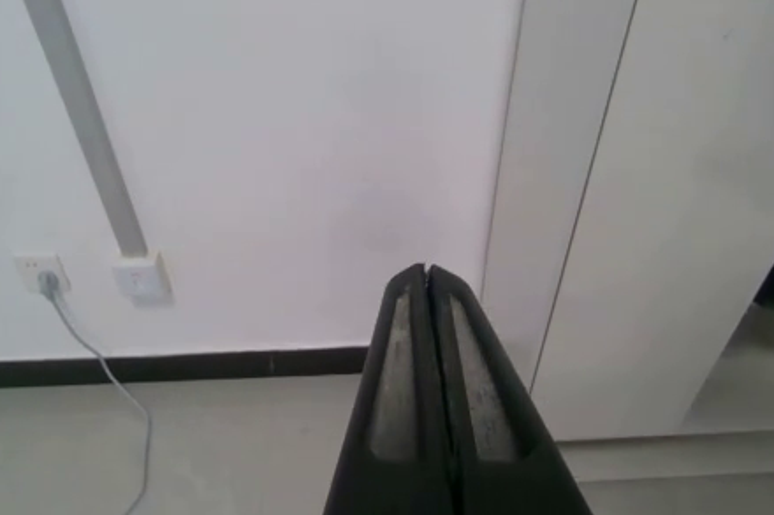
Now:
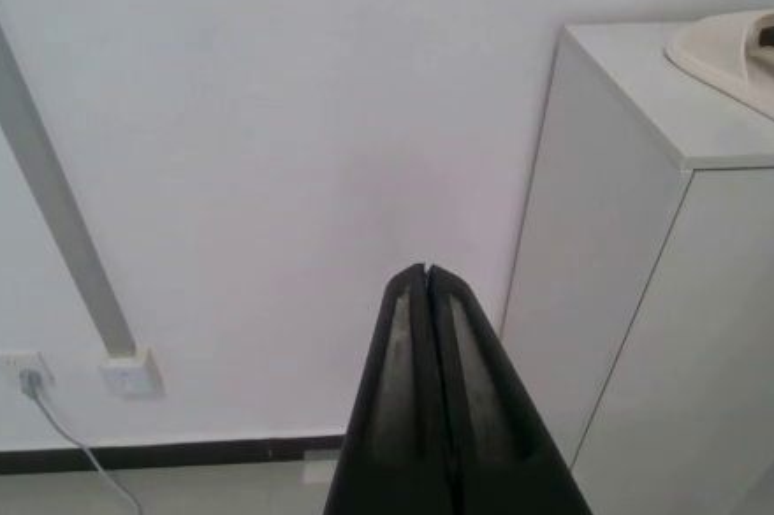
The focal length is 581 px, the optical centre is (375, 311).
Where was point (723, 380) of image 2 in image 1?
[682, 227]
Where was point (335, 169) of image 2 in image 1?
[333, 63]
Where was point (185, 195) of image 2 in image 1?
[197, 88]
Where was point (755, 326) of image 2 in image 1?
[706, 164]
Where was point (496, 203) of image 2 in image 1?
[482, 99]
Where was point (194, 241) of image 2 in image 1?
[204, 136]
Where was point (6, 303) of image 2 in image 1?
[29, 199]
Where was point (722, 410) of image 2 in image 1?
[683, 263]
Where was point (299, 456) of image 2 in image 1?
[300, 372]
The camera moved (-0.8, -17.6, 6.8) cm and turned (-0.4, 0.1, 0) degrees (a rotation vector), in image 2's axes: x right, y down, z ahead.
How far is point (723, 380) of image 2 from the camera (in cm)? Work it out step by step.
Match in image 1: (682, 227)
Lens distortion: small
Corrected for the turn = (682, 227) rotated by (0.4, -0.1, 0) degrees = (681, 223)
Disparity in y = 223 - 380 = -157 px
Pixels from centre = 223 - 311 = -88 px
Depth = (focal length * move down - pixels from centre * move ahead) / disparity = (581 * (-17.6) - (-88) * 6.8) / (-157) = (-10225.6 - (-598.4)) / (-157) = -9627.2 / (-157) = 61.3 cm
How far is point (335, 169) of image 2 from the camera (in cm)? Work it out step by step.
Match in image 1: (333, 63)
Lens distortion: small
Corrected for the turn = (333, 63) rotated by (0.4, -0.1, 0) degrees = (332, 58)
Disparity in y = 58 - 169 = -111 px
Pixels from centre = 58 - 311 = -253 px
Depth = (focal length * move down - pixels from centre * move ahead) / disparity = (581 * (-17.6) - (-253) * 6.8) / (-111) = (-10225.6 - (-1720.4)) / (-111) = -8505.2 / (-111) = 76.6 cm
